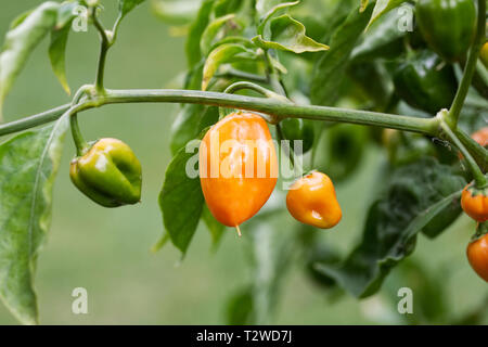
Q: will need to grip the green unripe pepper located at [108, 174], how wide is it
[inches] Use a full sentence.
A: Edge to edge, the green unripe pepper located at [108, 174] spans 1.0 inches.
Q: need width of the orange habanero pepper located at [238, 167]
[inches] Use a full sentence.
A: The width of the orange habanero pepper located at [238, 167] is 1.1 inches.
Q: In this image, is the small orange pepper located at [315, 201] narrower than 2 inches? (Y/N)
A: Y
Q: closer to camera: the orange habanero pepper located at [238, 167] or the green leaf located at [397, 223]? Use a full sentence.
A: Of the green leaf located at [397, 223] and the orange habanero pepper located at [238, 167], the one nearer the lens is the orange habanero pepper.
